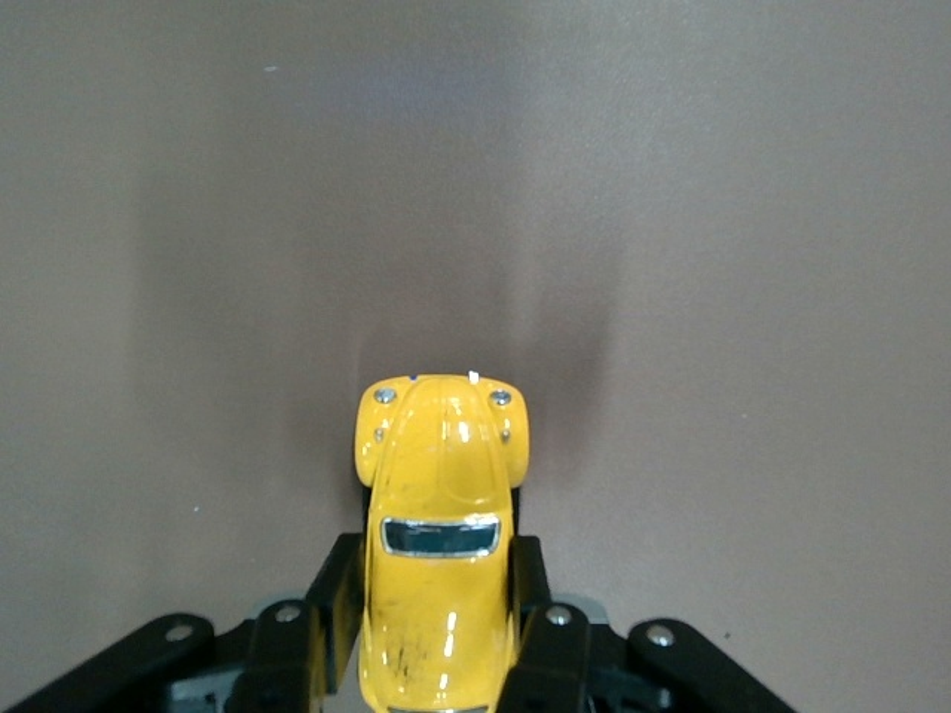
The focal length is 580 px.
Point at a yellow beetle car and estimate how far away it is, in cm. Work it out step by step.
Position in the image: (440, 444)
Edge pixels: (366, 542), (508, 542)
Size in pixels = 508 − 366 = 142 px
Physical size ≈ 3.5 cm
Depth = focal length × physical size / size in pixels = 580 × 3.5 / 142 = 14.3 cm
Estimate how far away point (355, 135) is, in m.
0.161
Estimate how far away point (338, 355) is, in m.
0.166
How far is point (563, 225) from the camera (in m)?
0.163
